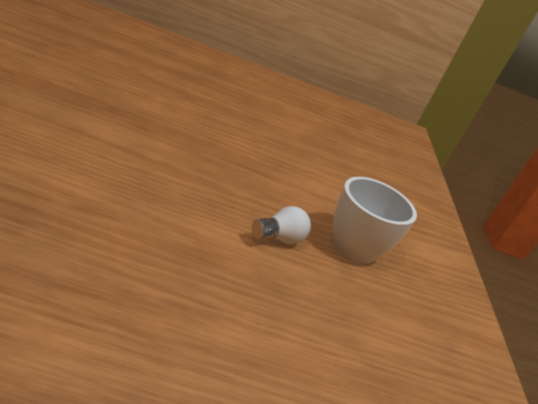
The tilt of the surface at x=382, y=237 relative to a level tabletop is 84 deg.
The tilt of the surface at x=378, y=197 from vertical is 5 deg.
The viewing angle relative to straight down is 59 deg.
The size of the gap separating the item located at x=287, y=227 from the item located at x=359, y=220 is 24 millimeters.
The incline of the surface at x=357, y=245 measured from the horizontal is 74 deg.
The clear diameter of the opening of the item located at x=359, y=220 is 60 millimeters.
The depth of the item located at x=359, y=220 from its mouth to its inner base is 53 millimeters.
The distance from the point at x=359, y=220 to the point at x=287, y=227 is 61 millimeters.
